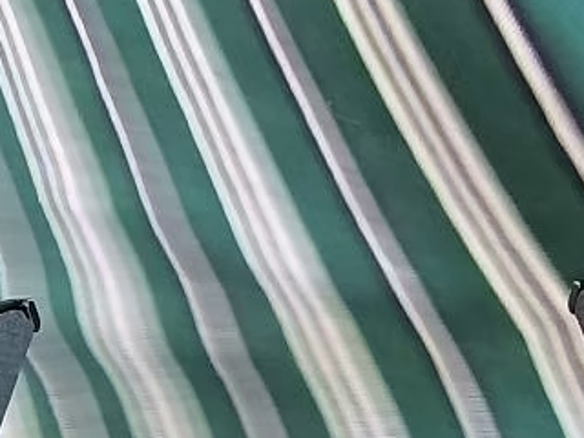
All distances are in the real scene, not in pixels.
[request] Next, the distance between the point at (79, 146) and the point at (205, 404).
[reply] 79 mm
[request] Does the gap between the lens and the point at (396, 156) exceed 60 mm? Yes or no?
[reply] yes
[request] Give me the range from the camera to the point at (539, 349).
[reply] 114 mm
[request] Need depth of the point at (278, 296) from the camera.
[reply] 131 mm
[request] What is the depth value of the point at (318, 429)?
[reply] 122 mm
[request] the point at (537, 393) or the point at (79, 146) nearer to camera
[reply] the point at (537, 393)
[request] Estimate the distance between the camera and the point at (205, 404).
[reply] 130 mm
